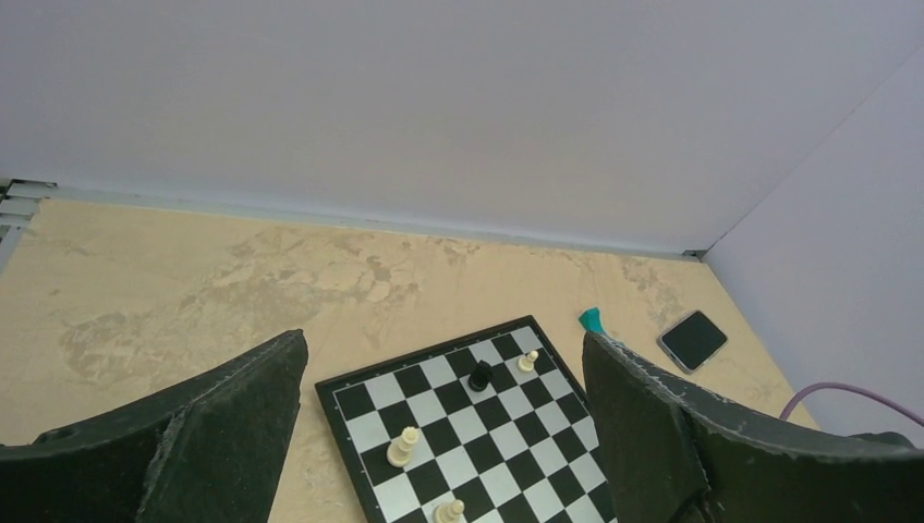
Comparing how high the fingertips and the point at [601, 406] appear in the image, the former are higher.
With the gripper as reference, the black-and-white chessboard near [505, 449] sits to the right.
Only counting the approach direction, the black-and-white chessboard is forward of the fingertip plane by 11.3 cm.
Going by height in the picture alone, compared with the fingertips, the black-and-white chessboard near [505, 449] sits lower.
